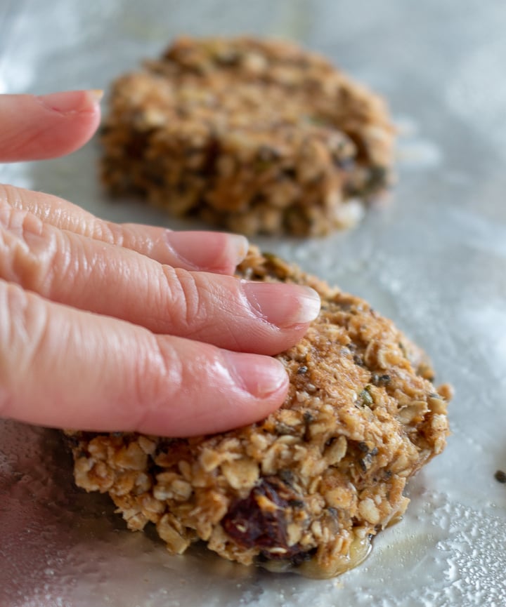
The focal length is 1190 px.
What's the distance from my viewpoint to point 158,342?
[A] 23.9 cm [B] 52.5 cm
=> A
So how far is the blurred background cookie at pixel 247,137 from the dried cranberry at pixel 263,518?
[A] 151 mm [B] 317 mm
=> A
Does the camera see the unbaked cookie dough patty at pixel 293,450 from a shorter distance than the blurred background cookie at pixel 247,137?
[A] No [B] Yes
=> B
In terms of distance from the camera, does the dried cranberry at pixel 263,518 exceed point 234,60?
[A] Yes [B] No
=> B
